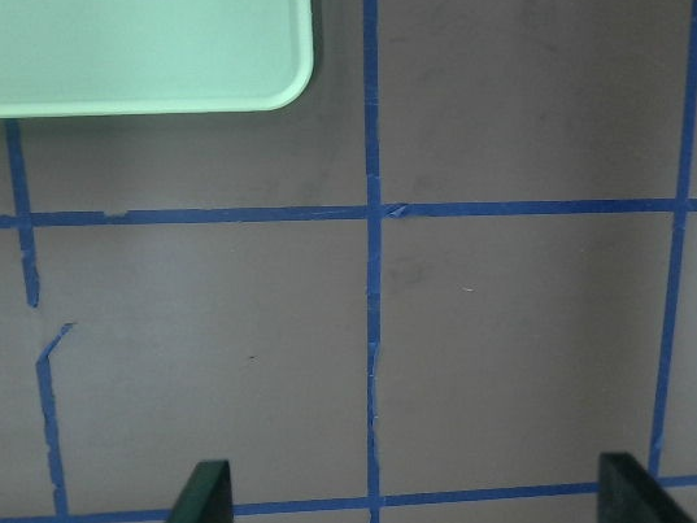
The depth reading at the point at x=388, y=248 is 44.0 centimeters.
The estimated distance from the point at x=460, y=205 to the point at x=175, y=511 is 34.7 centimeters.
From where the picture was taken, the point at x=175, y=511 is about 12.2 centimeters away.
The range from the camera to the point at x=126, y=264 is 43.0 centimeters.
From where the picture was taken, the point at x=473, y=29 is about 40.9 centimeters away.
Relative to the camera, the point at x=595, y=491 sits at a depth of 50.0 centimeters.
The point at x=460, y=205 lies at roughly 43.7 centimeters from the camera.
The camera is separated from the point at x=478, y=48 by 41.2 centimeters.
